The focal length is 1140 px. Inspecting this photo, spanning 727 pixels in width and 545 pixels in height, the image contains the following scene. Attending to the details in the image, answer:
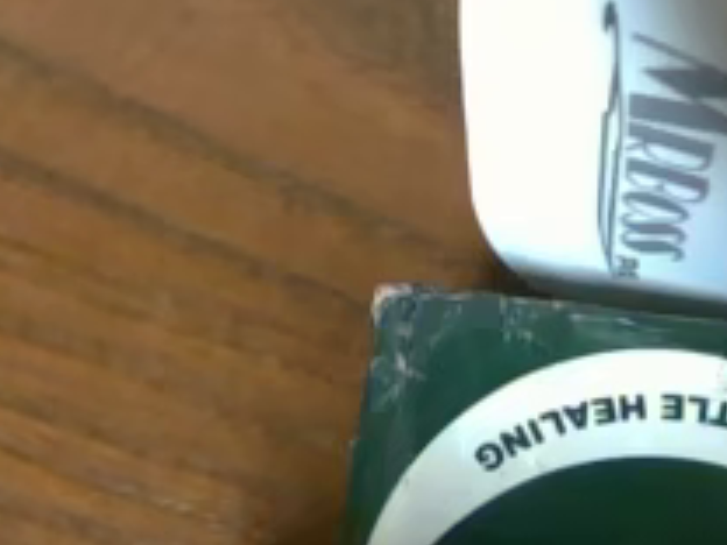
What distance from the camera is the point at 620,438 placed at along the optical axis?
9.9 cm

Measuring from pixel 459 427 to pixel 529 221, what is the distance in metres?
0.023

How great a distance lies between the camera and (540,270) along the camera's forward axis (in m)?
0.119

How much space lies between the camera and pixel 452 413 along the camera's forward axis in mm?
102

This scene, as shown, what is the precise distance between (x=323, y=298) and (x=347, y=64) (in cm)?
3.2

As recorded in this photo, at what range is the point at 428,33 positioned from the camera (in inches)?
5.84

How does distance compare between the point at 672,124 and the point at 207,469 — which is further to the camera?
the point at 207,469

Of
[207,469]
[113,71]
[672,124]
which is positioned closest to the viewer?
[672,124]

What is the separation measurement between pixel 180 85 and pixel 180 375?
0.039m

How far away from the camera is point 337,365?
133 mm

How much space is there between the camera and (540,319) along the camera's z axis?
0.104 metres

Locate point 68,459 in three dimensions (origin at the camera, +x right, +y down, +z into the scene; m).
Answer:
(-0.034, 0.022, 0.135)

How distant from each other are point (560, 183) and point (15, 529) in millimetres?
74

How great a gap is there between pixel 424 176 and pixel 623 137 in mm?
45

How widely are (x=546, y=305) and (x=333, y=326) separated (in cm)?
3.7

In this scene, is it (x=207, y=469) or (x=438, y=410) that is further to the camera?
(x=207, y=469)

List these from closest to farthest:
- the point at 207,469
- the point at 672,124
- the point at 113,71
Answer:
the point at 672,124
the point at 207,469
the point at 113,71

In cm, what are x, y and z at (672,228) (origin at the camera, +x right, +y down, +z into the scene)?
(3.0, -0.4, 10.6)

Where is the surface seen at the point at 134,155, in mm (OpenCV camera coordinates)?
(-28, -15, 149)

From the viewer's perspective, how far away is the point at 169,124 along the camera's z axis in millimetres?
150

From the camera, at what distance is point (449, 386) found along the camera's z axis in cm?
10.3

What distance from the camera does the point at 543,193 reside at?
0.108 meters

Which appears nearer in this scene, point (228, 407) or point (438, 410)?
point (438, 410)
